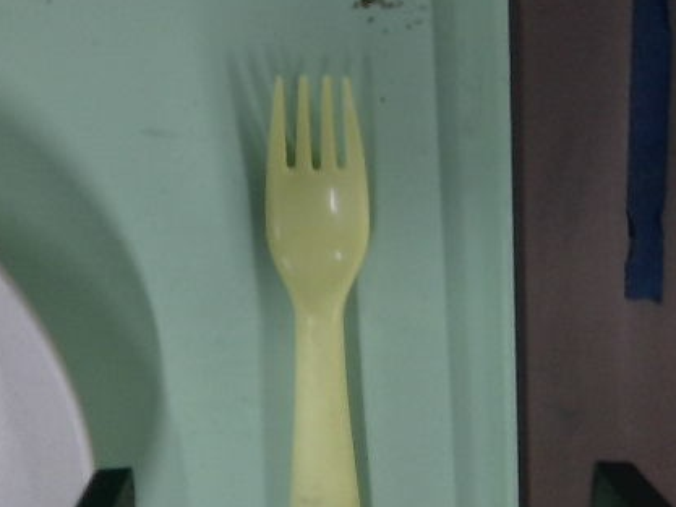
Q1. How far away does the point at 457,62 sit from the point where this was shot?
(a) 7.1 inches
(b) 2.3 inches
(c) 12.4 inches
(d) 4.0 inches
A1. (a) 7.1 inches

Q2. How far off is the point at 618,237 from whoever took this picture?
(a) 4.0 inches
(b) 7.8 inches
A2. (b) 7.8 inches

Q3. Is the point at 532,455 set back farther from the camera than the point at 140,187?
(a) No
(b) Yes
A3. (b) Yes

Q4. What depth would a depth sensor at the camera report for the point at 561,123?
(a) 4.6 inches
(b) 1.7 inches
(c) 7.4 inches
(d) 2.8 inches
A4. (c) 7.4 inches

